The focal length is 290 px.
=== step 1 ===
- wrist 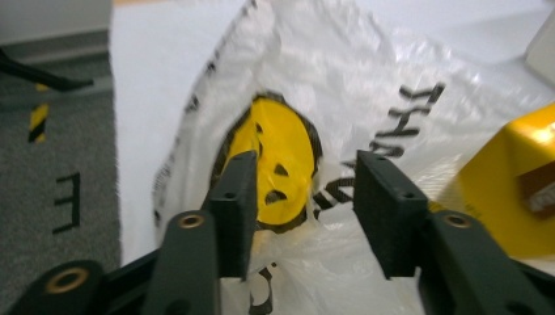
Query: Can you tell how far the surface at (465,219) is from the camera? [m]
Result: 0.065 meters from the camera.
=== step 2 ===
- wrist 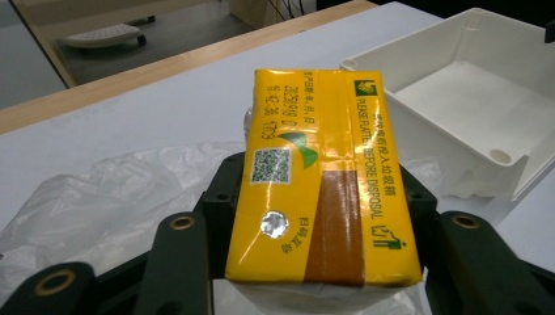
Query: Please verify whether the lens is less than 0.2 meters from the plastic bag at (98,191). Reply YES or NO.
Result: NO
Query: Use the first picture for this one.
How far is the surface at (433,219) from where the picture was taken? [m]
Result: The surface at (433,219) sits about 0.066 meters away.
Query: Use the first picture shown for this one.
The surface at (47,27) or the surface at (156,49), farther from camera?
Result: The surface at (47,27) is the farther one.
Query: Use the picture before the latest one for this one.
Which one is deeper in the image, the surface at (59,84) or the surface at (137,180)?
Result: The surface at (59,84).
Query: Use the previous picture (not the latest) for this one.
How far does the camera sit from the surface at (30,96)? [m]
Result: Around 1.117 meters.
